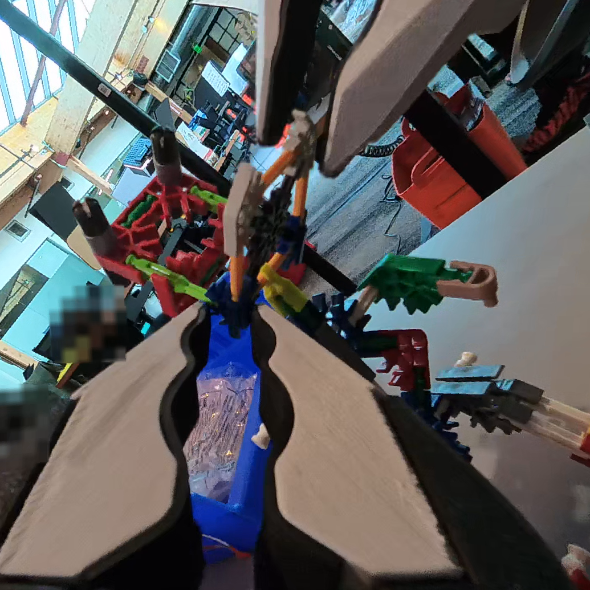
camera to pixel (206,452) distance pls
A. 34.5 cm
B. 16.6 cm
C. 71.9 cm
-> A
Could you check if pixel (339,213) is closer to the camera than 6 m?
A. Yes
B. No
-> A
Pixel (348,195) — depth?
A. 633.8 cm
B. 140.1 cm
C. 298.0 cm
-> C
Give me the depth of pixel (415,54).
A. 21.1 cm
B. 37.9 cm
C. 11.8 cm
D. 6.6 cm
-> C
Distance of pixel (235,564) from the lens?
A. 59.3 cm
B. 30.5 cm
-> B
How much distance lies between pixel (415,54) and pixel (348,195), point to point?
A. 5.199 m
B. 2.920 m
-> B
